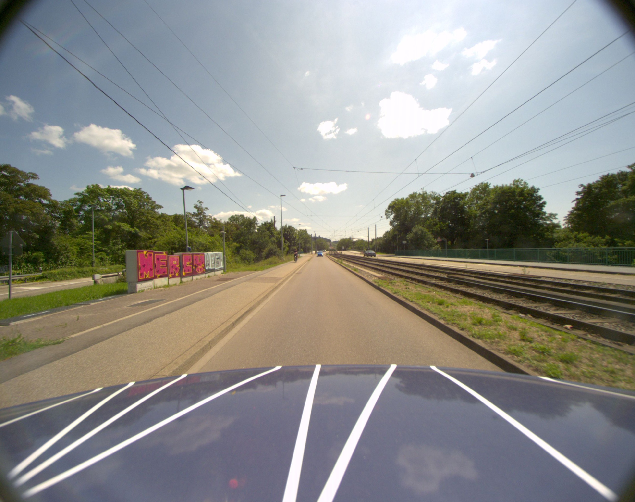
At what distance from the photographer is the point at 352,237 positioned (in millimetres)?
74385

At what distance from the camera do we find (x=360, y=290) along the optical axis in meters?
9.00

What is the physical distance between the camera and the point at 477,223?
53078 mm

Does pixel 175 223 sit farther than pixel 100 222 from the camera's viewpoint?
Yes

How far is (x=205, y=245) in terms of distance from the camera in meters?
15.5

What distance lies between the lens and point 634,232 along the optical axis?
38.1 metres

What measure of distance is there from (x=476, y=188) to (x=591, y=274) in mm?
49145

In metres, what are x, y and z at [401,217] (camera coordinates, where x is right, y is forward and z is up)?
(23.21, 62.40, 10.13)

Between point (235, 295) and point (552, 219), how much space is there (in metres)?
59.7

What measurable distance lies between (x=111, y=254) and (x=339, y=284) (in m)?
36.8

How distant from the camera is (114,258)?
31.6 metres

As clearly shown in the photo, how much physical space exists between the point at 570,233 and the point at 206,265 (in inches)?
2301

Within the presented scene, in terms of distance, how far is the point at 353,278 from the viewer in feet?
42.0

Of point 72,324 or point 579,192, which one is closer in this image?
point 72,324

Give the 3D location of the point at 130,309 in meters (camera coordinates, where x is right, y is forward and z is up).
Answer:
(-5.15, 6.09, -1.52)

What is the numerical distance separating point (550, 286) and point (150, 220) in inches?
1929

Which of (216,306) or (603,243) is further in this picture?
(603,243)

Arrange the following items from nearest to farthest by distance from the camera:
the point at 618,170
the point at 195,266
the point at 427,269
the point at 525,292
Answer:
the point at 525,292 < the point at 195,266 < the point at 427,269 < the point at 618,170

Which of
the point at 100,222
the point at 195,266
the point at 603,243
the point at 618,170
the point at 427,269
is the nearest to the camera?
the point at 195,266

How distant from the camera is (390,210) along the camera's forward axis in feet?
213

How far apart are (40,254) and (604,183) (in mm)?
81475

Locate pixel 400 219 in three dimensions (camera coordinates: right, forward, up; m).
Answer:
(22.39, 61.32, 9.23)

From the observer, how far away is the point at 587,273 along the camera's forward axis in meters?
13.7
